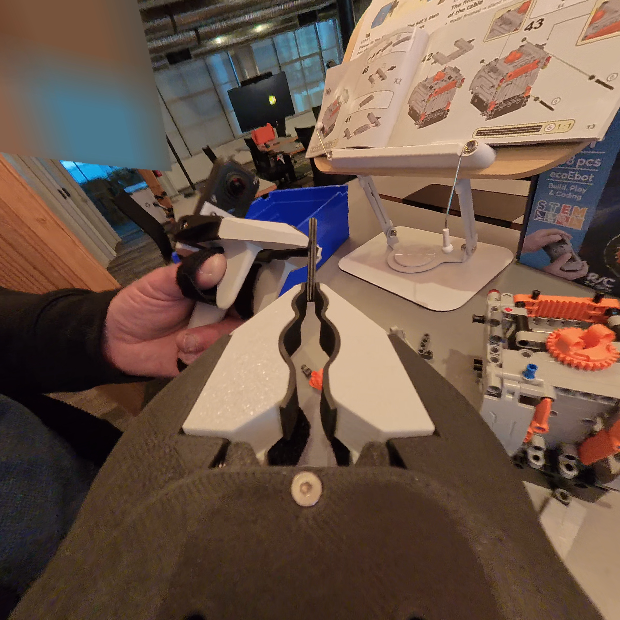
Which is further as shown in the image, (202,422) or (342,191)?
(342,191)

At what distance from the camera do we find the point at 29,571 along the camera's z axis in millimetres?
163

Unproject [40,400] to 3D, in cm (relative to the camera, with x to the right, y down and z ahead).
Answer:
(-27.7, 9.4, 26.8)

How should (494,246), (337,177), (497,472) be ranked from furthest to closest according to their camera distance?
(337,177) > (494,246) > (497,472)

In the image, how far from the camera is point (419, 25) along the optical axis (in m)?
0.30

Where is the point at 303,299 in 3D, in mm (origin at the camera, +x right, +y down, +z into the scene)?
(-3, -5, 123)

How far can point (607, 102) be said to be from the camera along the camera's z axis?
0.18 metres

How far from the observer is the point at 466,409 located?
0.227 feet

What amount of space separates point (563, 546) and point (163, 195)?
13.474ft

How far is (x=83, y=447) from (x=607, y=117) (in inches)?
21.06

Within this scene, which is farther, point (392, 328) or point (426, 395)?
point (392, 328)

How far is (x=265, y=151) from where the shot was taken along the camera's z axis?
4.37 metres

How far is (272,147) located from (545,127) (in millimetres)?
5170

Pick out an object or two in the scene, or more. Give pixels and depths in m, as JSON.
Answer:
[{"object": "blue bin", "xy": [302, 208], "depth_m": 0.579}, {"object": "open instruction booklet", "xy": [470, 84], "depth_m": 0.247}, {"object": "white stand", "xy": [429, 271], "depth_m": 0.390}, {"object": "thin black axle", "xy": [312, 255], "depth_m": 0.145}]

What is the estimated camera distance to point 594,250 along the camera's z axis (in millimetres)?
274

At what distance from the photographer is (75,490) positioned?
0.22 m

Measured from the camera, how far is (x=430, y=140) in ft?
0.88

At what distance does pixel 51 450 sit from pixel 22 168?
5192 millimetres
